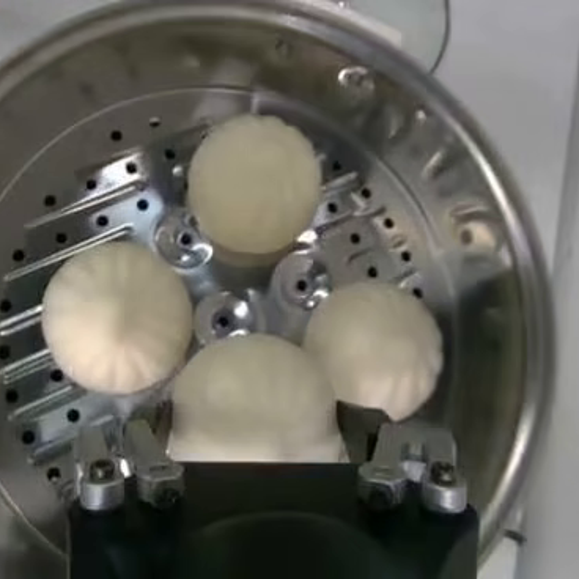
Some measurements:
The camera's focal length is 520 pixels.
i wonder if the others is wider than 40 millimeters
Yes.
